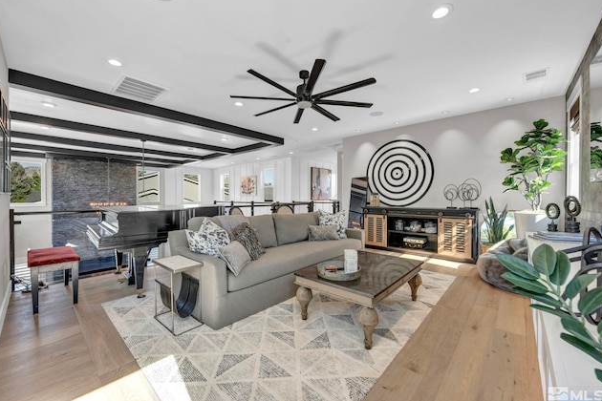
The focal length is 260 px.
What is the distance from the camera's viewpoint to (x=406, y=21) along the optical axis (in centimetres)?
224

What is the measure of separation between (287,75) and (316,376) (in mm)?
3067

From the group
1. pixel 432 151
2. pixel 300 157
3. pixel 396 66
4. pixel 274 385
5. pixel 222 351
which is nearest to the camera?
pixel 274 385

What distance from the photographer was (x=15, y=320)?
2.48 metres

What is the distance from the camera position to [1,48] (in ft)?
8.16

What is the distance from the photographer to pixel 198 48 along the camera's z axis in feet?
8.54

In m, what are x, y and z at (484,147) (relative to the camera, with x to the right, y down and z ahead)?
(3.28, -0.95, 4.63)

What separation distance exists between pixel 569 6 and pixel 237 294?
12.1ft

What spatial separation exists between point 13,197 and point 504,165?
12.0 meters

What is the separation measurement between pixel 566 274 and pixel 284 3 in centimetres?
236

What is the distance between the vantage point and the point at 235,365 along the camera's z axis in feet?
6.12

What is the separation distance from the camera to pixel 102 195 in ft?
27.9

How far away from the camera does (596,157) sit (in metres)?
2.24

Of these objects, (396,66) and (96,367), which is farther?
(396,66)

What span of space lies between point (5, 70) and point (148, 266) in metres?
3.02

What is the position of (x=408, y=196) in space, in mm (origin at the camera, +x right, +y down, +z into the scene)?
(2308, -95, 5569)

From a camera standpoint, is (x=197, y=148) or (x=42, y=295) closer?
(x=42, y=295)

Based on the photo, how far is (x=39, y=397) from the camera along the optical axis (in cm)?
159

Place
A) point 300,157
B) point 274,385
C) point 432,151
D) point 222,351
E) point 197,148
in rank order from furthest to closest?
point 300,157 → point 197,148 → point 432,151 → point 222,351 → point 274,385

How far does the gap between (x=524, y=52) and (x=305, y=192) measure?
669 cm

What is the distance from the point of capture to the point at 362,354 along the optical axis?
77.8 inches

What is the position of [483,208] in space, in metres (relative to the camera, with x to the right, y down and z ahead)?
(3.29, 0.14, 4.69)

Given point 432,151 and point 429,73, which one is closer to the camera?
point 429,73
